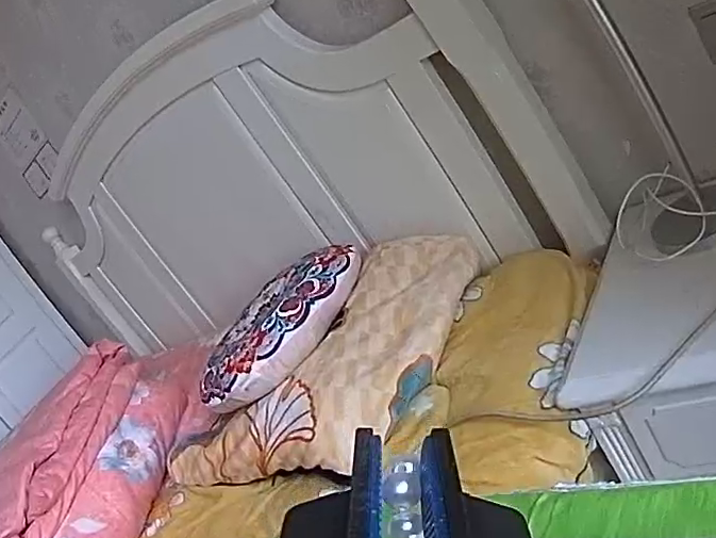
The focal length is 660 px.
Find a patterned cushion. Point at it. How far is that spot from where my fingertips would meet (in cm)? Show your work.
Where the fingertips would meet: at (386, 471), depth ≈ 12.9 cm
Patterned cushion: at (295, 308), depth ≈ 104.2 cm
Ahead = object depth - fingertip depth = 104.2 - 12.9 = 91.3 cm
Right of the fingertips ≈ -13.8 cm
Down from the fingertips ≈ -0.8 cm
Straight-line distance = sqrt(ahead^2 + right^2 + down^2) = sqrt(91.3^2 + (-13.8)^2 + (-0.8)^2) = 92.3 cm
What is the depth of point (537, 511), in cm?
40.0
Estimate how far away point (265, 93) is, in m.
1.126
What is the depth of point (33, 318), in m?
2.154
